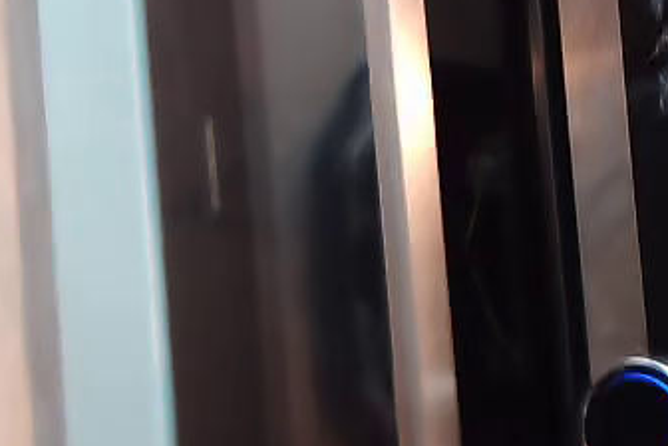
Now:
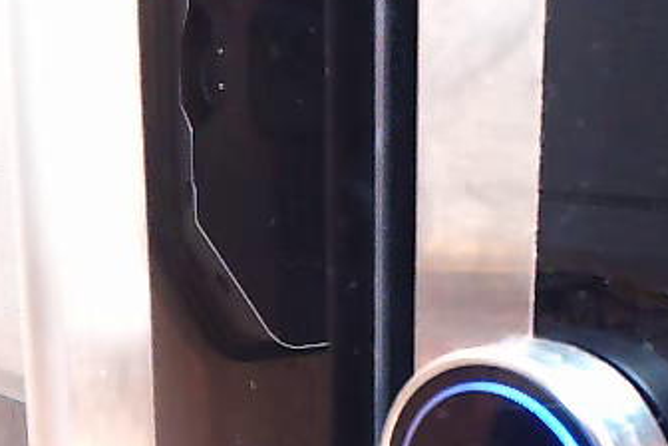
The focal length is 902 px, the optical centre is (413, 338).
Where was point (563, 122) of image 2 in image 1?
[651, 259]
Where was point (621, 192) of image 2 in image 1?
out of view
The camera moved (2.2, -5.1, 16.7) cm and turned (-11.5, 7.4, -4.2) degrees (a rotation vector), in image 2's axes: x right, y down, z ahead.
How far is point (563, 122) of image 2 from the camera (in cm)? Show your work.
Match in image 1: (651, 259)
Lens distortion: small
With the camera's turn undone = (651, 259) rotated by (11.5, -7.4, 4.2) degrees = (548, 89)
Disparity in y = 89 - 122 = -33 px
Pixels from centre = 89 - 338 = -249 px
Depth = (focal length * move down - pixels from centre * move ahead) / disparity = (902 * (-5.1) - (-249) * 16.7) / (-33) = (-4600.2 - (-4158.3)) / (-33) = -441.9 / (-33) = 13.4 cm
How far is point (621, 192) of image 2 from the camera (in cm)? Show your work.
Match in image 1: out of view, so can't triangulate
Depth: about 13.5 cm
